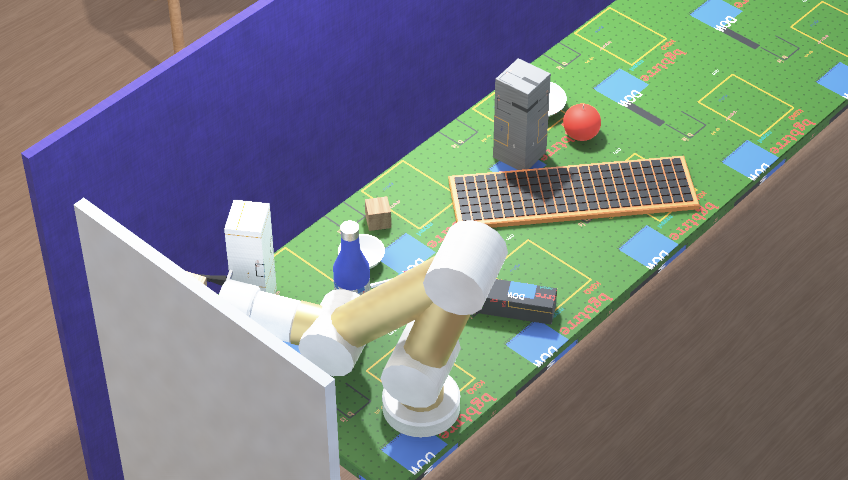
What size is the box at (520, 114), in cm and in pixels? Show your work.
Actual span ~ 20.5 cm
Edge pixels: (517, 169), (523, 61)
Span in the image = sqrt((523 - 517)**2 + (169 - 61)**2) = 108 px
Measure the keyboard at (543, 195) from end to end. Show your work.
Actual span ~ 43.1 cm
Edge pixels: (453, 203), (691, 182)
Span in the image = sqrt((691 - 453)**2 + (203 - 182)**2) = 239 px
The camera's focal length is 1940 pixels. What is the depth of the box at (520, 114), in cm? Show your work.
Distance = focal length * actual span / span in the image = 1940 * 20.5 / 108 = 368.2 cm
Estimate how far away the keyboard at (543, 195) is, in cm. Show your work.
Distance = focal length * actual span / span in the image = 1940 * 43.1 / 239 = 349.8 cm
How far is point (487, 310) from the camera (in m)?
3.274
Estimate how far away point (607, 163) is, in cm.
352.3
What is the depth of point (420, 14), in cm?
396.0
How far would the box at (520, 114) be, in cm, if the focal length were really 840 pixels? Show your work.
Distance = focal length * actual span / span in the image = 840 * 20.5 / 108 = 159.4 cm
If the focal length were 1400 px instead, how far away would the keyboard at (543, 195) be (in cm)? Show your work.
Distance = focal length * actual span / span in the image = 1400 * 43.1 / 239 = 252.5 cm
